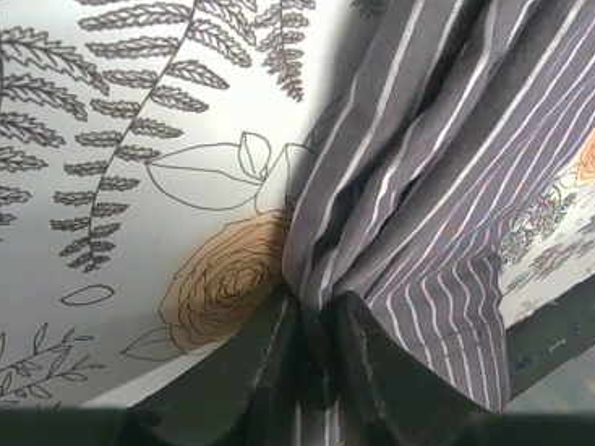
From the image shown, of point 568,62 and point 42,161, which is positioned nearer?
point 42,161

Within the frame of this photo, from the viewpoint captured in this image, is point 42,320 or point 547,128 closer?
point 42,320

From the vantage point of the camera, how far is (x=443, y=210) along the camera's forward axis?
140mm

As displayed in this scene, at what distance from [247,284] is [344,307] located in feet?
0.077

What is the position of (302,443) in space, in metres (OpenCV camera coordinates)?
(0.001, 0.053, 0.153)

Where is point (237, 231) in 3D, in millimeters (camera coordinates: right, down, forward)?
(-12, 2, 125)

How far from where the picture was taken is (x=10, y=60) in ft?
0.254

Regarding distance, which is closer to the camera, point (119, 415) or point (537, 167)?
point (119, 415)

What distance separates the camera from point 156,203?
0.351 feet

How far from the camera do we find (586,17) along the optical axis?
118 millimetres

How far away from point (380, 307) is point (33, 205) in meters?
0.091

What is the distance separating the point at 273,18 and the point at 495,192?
0.080m

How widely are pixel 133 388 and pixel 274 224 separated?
0.048m

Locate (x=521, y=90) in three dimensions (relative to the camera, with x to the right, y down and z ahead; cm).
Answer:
(4.3, -2.6, 12.1)

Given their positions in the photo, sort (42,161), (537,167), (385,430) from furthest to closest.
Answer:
(537,167) → (42,161) → (385,430)

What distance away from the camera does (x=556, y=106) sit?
0.140 m

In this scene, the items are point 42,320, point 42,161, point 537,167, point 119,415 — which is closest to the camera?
point 119,415

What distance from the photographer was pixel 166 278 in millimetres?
121

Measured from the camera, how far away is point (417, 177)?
12.9 centimetres

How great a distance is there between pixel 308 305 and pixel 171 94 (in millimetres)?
59

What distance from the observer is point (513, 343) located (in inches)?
12.21

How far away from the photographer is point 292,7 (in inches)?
3.81

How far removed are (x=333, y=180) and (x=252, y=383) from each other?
46 mm
